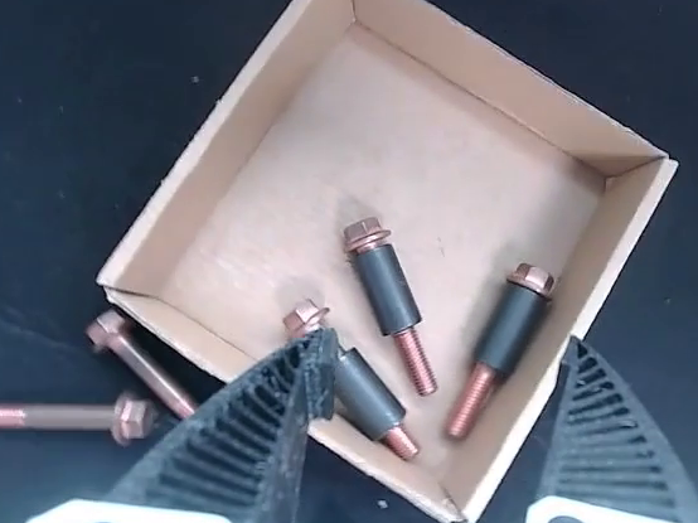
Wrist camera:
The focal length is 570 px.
the surface at (360, 69) distance to camera ... 10 inches.
the cardboard box seen at (466, 154) depth value ... 9 inches.
3D distance between the cardboard box seen at (466, 154) and the surface at (14, 363) ... 8 inches.
